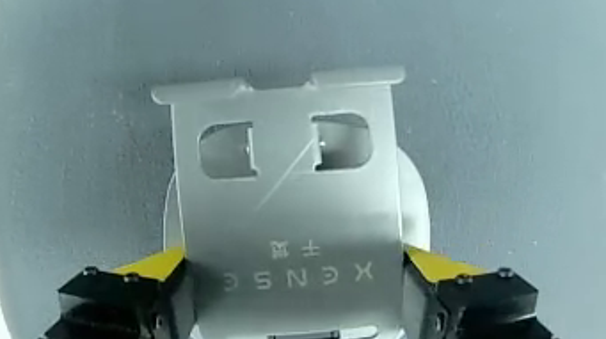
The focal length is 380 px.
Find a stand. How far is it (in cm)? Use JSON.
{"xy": [285, 185], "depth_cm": 10.2}
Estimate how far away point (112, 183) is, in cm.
14.9
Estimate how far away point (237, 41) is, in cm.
15.3
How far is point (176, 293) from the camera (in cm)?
8.8
